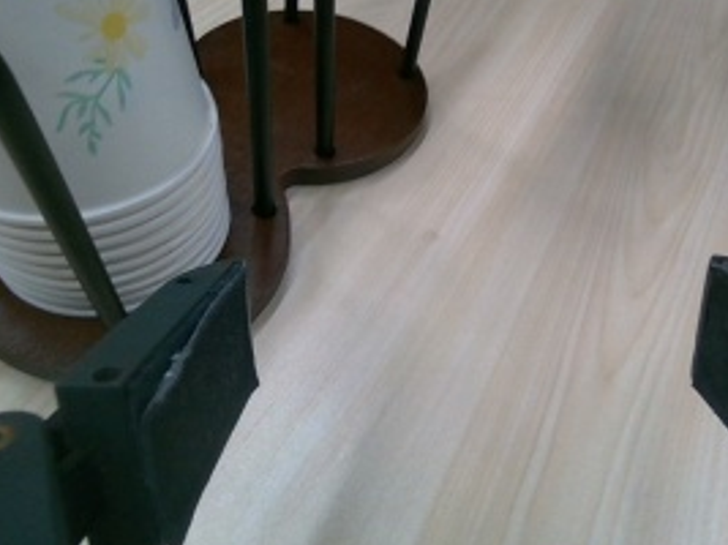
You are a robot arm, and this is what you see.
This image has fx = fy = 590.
shallower of the spot at pixel 227,4 and the spot at pixel 124,178 ... The spot at pixel 124,178.
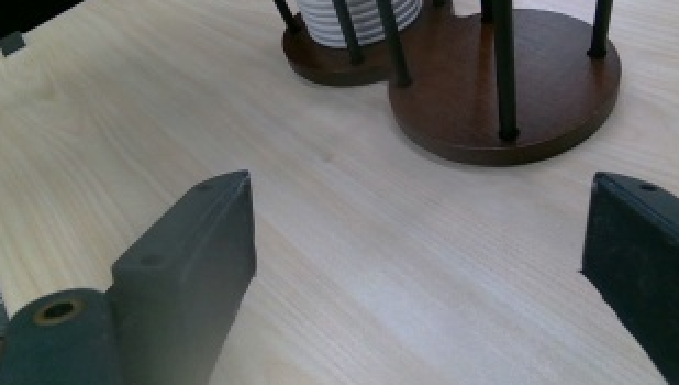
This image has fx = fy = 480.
shallower of the spot at pixel 524,353 and the spot at pixel 326,104 ... The spot at pixel 524,353.
